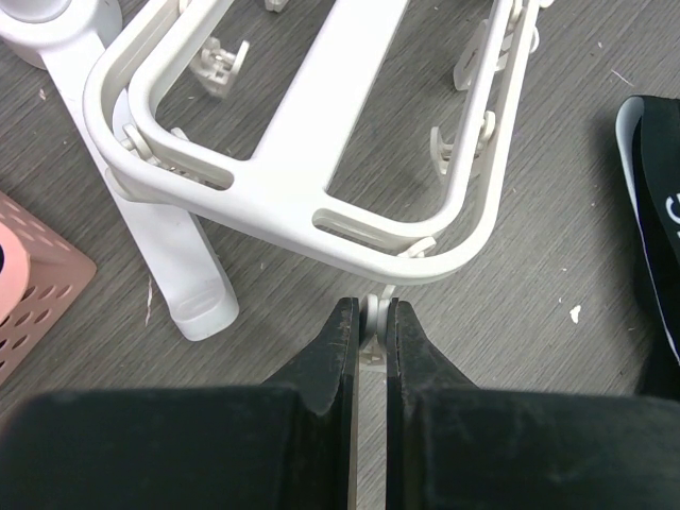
pixel x=477, y=300 → the small clip near x=377, y=309 length (cm): 15
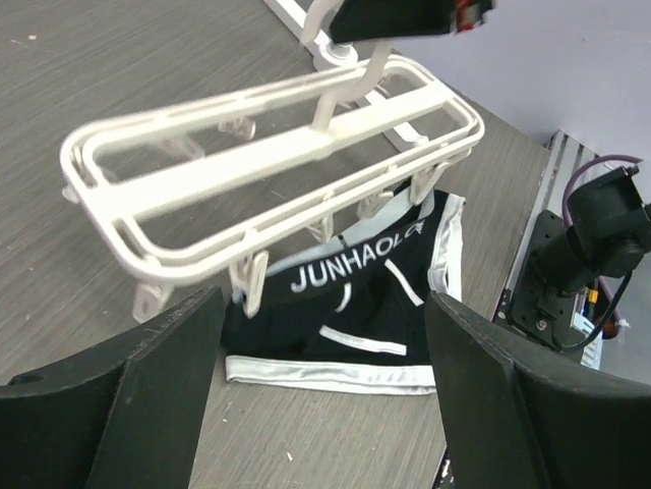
pixel x=454, y=71 → the lettered waistband near x=360, y=260 length (cm): 48
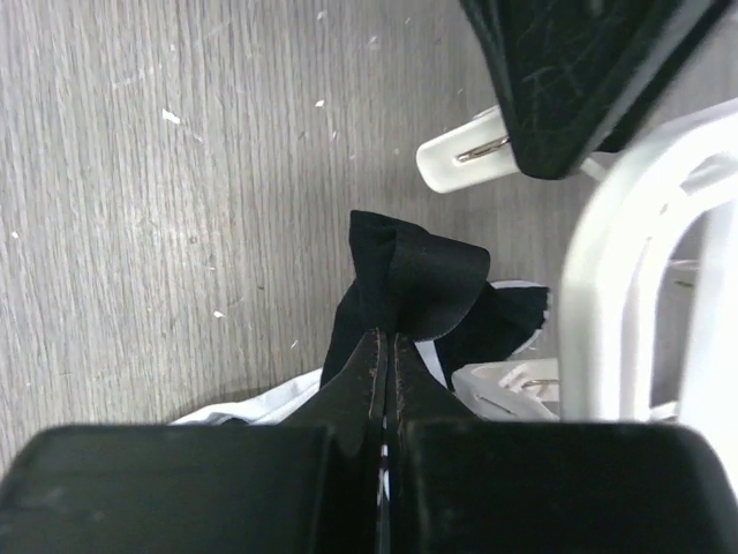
pixel x=503, y=196 → the underwear near x=416, y=269 length (cm): 10
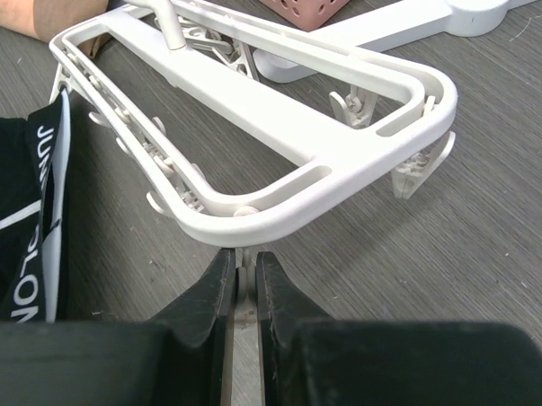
the firmer waistband near x=43, y=252 → pixel x=447, y=261 length (cm): 30
